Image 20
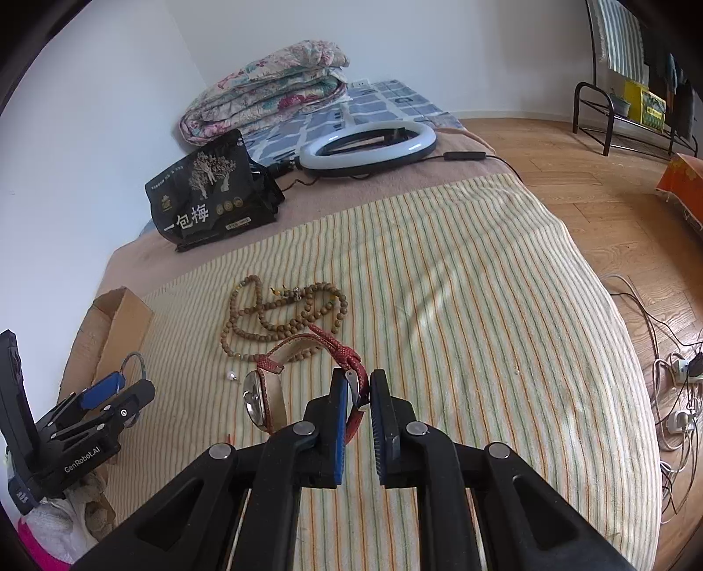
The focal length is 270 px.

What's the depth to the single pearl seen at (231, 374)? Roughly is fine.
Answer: Roughly 9 inches from the viewpoint.
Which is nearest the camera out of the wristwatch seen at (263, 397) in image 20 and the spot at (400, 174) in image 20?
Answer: The wristwatch seen at (263, 397) in image 20 is closer to the camera.
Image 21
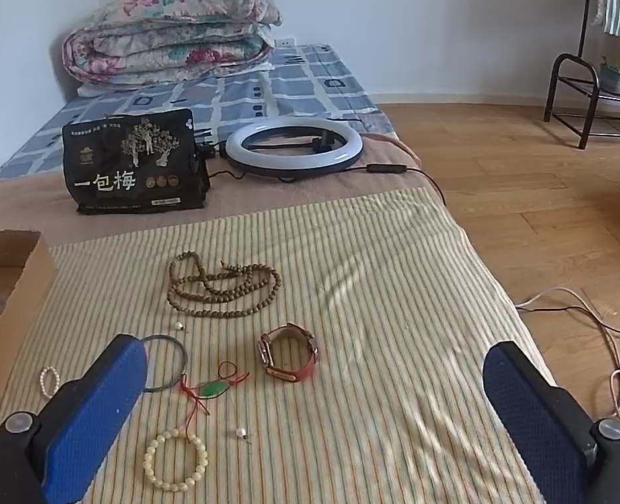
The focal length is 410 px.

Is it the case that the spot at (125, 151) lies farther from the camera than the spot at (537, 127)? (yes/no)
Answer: No
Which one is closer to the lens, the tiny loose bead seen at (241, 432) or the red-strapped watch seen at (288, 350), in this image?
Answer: The tiny loose bead, it seems.
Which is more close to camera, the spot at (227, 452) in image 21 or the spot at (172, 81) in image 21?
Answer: The spot at (227, 452) in image 21 is closest.
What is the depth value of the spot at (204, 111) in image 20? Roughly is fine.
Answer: 30 inches.
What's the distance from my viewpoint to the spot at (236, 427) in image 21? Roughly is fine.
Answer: Approximately 13 inches.
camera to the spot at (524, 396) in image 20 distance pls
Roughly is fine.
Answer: Around 6 inches.
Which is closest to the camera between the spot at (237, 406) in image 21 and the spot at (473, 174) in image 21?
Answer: The closer one is the spot at (237, 406) in image 21.
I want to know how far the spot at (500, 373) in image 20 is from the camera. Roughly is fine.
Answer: About 7 inches from the camera.
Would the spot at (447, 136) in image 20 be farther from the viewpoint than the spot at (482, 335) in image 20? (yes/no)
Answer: Yes
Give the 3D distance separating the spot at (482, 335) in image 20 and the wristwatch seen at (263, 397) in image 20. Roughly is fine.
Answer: About 6 inches apart.
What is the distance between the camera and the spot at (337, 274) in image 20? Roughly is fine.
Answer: Depth: 11 inches.
